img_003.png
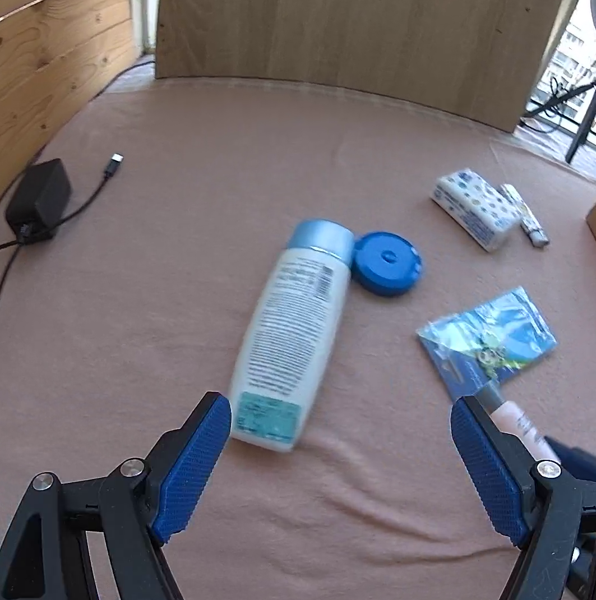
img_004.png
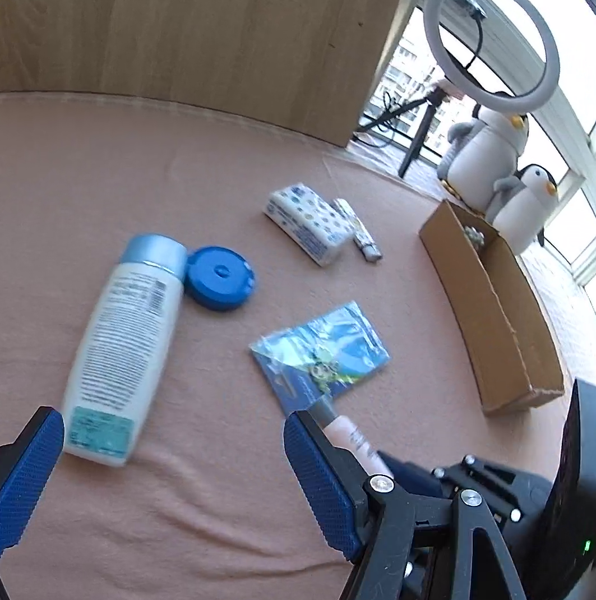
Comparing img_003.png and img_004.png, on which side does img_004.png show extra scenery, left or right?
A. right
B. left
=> A.
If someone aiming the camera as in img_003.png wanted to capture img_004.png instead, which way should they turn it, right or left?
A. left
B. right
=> B.
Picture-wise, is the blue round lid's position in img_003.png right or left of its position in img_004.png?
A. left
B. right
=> B.
